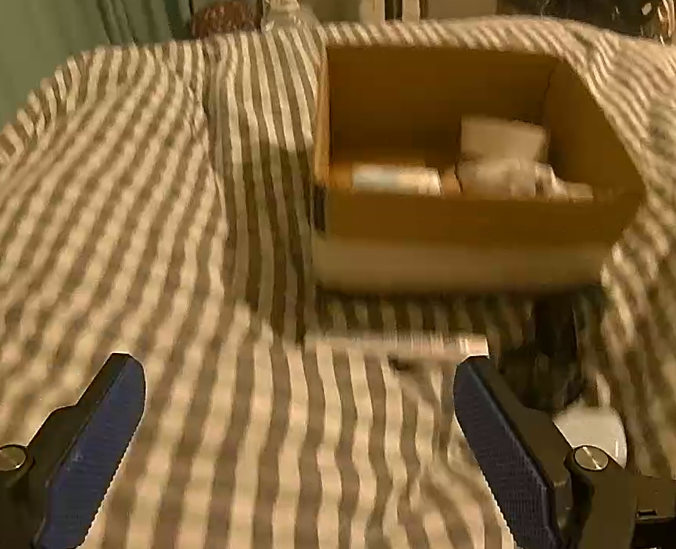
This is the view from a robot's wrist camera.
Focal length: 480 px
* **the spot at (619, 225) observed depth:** 27.8 centimetres
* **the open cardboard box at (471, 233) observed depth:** 28.0 centimetres
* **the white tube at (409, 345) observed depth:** 29.5 centimetres
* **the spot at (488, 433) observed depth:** 9.9 centimetres
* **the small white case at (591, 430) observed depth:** 23.8 centimetres
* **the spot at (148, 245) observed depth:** 29.4 centimetres
